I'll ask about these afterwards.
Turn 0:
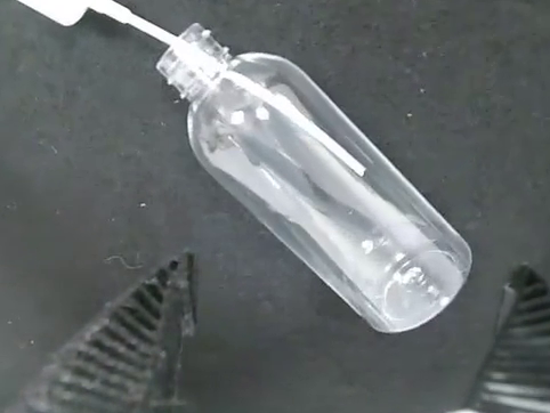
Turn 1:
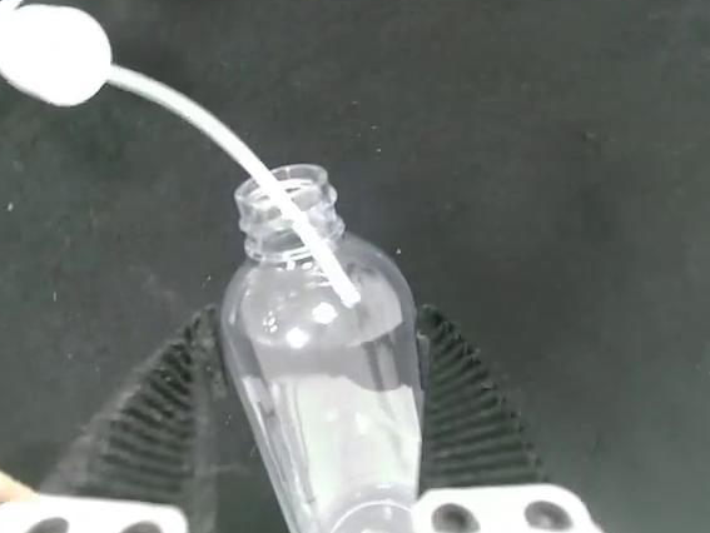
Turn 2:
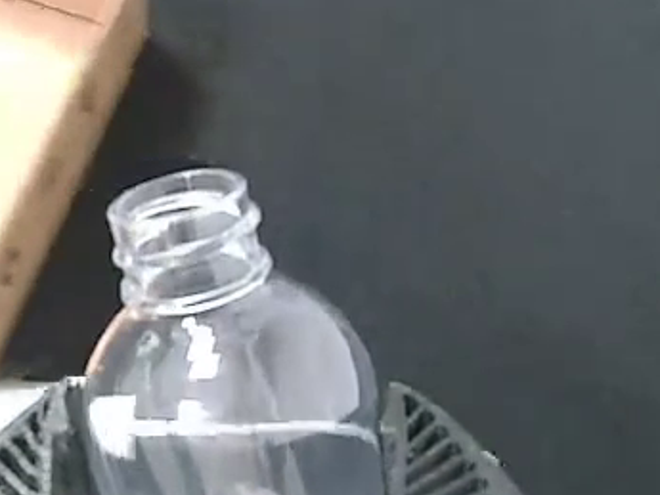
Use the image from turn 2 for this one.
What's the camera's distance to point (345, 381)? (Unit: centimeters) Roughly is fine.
12 cm.
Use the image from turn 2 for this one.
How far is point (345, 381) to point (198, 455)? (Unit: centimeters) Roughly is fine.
2 cm.
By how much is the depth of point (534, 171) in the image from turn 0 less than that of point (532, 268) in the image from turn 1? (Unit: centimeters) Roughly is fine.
6 cm.
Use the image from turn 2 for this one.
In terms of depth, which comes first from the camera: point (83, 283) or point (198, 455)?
Point (198, 455).
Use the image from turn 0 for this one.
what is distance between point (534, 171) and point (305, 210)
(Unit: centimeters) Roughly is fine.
8 cm.
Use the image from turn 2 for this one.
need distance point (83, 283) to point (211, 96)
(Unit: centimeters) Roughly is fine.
8 cm.
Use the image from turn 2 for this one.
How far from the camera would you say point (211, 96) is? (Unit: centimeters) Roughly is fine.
31 cm.
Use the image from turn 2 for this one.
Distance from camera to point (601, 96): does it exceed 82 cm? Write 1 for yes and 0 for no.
0
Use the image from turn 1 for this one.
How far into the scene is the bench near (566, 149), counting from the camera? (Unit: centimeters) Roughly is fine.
23 cm.
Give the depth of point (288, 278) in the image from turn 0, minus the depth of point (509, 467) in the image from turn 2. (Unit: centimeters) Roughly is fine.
-7 cm.
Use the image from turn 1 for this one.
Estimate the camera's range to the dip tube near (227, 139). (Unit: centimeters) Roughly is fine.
20 cm.
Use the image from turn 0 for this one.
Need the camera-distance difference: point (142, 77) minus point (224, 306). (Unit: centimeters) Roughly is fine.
-4 cm.
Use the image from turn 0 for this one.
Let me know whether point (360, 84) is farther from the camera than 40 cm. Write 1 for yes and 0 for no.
0
